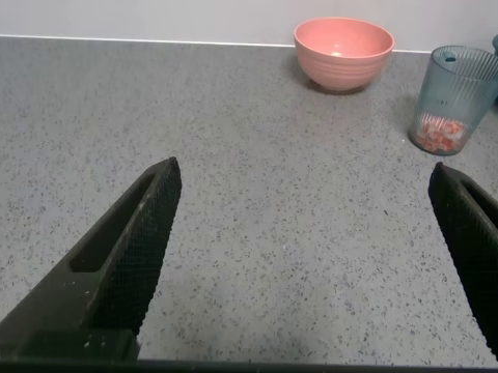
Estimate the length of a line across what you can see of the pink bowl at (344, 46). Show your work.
Real size ≈ 12.6 cm
Opposite edges: (298, 54), (389, 54)
Apparent size = 389 − 298 = 91 px
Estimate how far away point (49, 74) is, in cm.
53.5
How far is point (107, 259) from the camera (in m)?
0.08
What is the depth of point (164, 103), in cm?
48.5
